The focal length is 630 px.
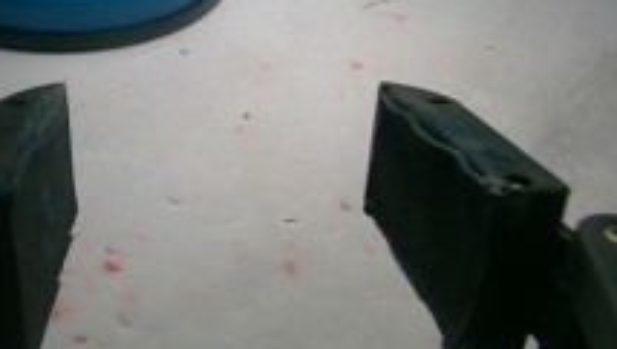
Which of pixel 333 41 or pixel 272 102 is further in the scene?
pixel 333 41

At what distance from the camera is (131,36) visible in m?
0.219

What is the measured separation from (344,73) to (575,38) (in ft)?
0.361

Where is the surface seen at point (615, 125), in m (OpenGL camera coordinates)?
(0.105, 0.017, -0.243)

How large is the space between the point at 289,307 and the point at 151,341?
3.5cm

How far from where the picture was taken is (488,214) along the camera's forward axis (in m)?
0.081

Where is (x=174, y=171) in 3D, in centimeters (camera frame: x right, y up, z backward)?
(-3.9, 0.1, -17.9)

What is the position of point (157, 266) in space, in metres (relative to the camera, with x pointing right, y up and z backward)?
(-0.038, -0.023, -0.155)

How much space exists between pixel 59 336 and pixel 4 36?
0.115m

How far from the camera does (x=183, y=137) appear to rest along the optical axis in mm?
190

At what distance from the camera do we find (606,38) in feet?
0.943

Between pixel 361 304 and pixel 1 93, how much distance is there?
0.415 ft

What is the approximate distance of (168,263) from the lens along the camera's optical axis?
0.511ft

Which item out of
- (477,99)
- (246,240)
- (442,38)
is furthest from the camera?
(442,38)

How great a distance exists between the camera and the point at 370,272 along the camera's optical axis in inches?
6.67

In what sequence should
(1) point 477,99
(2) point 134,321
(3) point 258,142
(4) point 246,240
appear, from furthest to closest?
(1) point 477,99 > (3) point 258,142 > (4) point 246,240 > (2) point 134,321

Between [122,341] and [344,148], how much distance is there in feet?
0.313

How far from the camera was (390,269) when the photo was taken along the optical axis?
172 mm

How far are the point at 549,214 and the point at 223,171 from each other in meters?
0.114

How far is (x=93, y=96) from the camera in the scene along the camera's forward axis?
19.4 cm

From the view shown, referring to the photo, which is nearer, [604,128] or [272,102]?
[272,102]

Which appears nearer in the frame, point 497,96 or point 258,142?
point 258,142

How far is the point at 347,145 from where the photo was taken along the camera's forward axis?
8.01 inches
